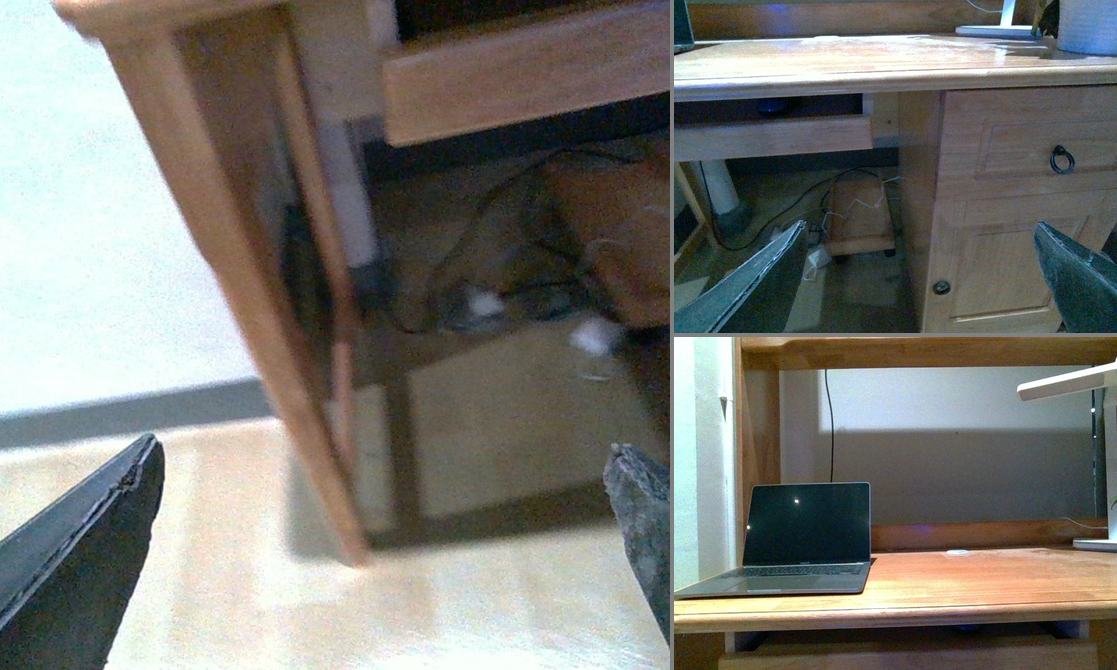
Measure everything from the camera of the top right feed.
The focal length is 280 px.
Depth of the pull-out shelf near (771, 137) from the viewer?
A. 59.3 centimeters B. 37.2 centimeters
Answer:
B. 37.2 centimeters
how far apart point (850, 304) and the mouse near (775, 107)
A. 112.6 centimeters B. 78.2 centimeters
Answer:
B. 78.2 centimeters
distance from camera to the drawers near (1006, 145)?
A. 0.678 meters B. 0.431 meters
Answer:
B. 0.431 meters
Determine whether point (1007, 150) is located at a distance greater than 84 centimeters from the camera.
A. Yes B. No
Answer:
B. No
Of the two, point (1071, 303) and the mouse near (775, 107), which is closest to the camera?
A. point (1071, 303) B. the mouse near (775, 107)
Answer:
A. point (1071, 303)
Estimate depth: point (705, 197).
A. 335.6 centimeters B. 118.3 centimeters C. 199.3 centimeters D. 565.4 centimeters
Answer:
B. 118.3 centimeters
